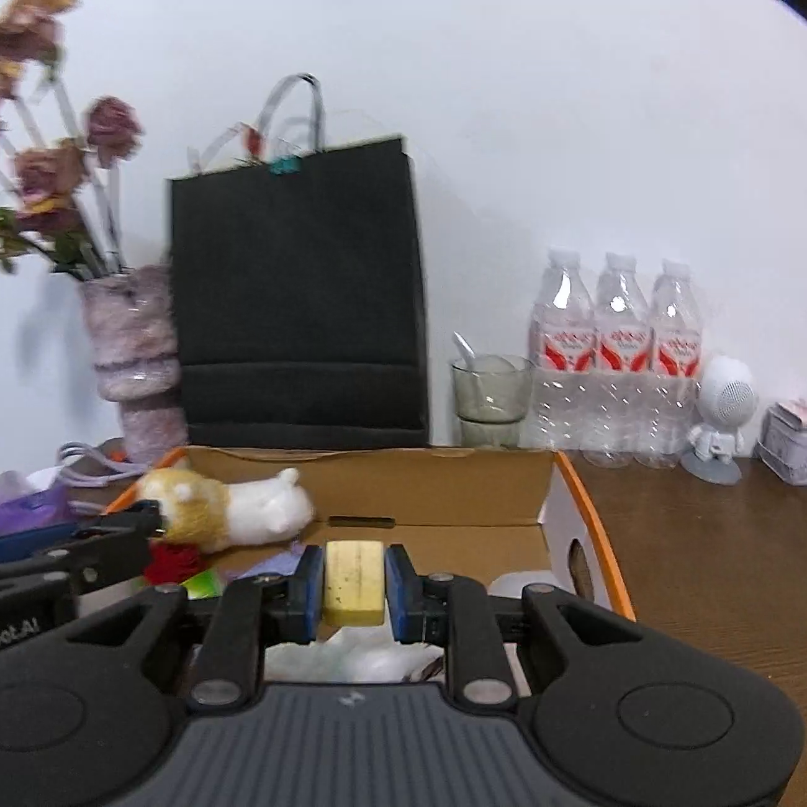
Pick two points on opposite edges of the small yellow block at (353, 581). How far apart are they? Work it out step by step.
Physical span ≈ 2.4 cm
Opposite edges: (353, 540), (353, 626)
Span in the image = 626 - 540 = 86 px
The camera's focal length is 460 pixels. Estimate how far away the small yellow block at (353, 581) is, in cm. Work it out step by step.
Depth = focal length * physical span / span in the image = 460 * 2.4 / 86 = 12.8 cm
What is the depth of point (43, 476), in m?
0.332
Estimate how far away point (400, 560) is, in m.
0.118
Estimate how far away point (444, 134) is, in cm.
39.4
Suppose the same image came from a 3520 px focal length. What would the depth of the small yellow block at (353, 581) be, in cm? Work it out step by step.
Depth = focal length * physical span / span in the image = 3520 * 2.4 / 86 = 98.2 cm
